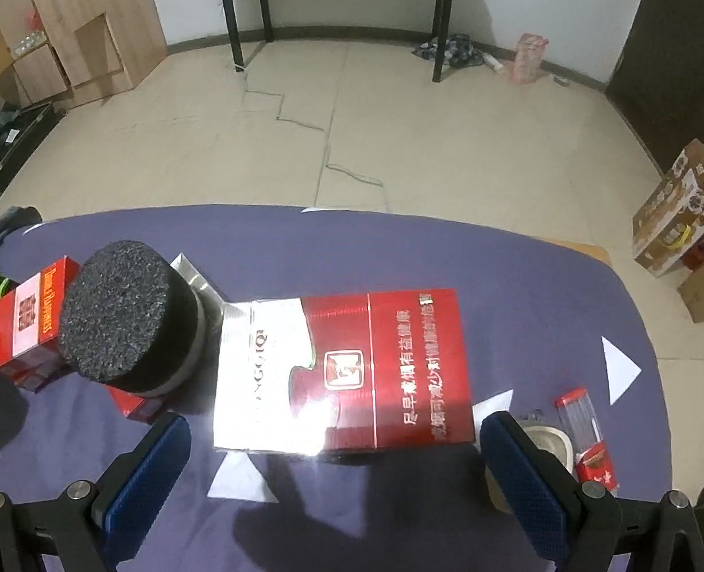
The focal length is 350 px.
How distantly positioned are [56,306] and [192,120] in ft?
3.518

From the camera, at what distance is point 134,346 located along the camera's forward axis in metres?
0.127

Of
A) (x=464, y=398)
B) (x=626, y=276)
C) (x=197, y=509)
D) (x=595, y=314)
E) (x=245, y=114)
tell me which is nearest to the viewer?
(x=464, y=398)

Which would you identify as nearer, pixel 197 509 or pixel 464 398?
pixel 464 398

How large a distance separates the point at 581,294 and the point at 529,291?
1.74 inches

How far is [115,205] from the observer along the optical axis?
0.839m

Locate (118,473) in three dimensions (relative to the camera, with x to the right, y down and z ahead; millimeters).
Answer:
(-57, 45, 66)

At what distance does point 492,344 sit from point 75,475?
0.947 feet

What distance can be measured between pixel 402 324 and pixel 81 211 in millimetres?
1109

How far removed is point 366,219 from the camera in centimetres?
25.5

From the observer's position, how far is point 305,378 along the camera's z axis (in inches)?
4.58

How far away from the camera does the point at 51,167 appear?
96.8 centimetres

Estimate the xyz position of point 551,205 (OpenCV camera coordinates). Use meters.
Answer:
(0.543, -0.227, 0.856)

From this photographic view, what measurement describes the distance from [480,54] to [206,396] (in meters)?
1.590

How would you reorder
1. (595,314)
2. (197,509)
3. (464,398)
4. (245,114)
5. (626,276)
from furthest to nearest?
1. (245,114)
2. (626,276)
3. (595,314)
4. (197,509)
5. (464,398)

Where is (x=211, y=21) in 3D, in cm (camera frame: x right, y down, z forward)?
(-61.6, -125.4, 124.5)

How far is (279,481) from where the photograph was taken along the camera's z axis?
0.554ft

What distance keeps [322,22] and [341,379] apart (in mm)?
1666

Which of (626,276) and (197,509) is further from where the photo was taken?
(626,276)

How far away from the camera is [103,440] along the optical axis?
0.177 meters

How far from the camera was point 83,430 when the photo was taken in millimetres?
179

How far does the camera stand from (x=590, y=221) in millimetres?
839
